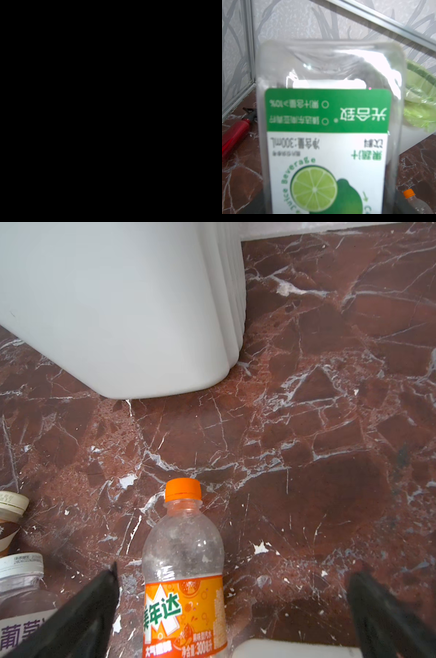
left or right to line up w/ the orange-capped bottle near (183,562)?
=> Left
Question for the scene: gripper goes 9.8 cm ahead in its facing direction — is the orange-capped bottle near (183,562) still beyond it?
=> No
